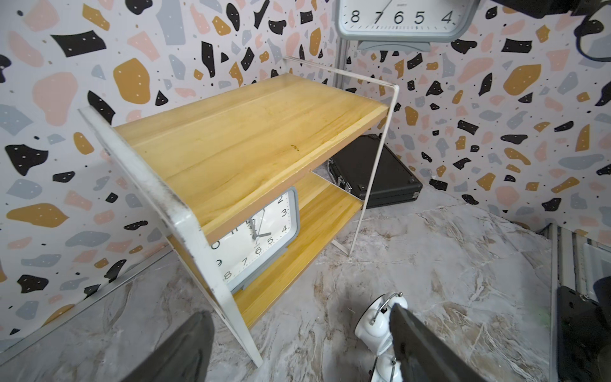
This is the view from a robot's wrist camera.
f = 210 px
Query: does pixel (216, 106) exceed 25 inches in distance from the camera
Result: No.
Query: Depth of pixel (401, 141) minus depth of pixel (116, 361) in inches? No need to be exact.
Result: 15
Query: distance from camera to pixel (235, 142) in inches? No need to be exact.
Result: 8
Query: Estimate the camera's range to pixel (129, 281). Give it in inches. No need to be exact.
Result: 18
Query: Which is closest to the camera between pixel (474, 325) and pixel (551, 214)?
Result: pixel (474, 325)
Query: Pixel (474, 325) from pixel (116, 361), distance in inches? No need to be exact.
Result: 26
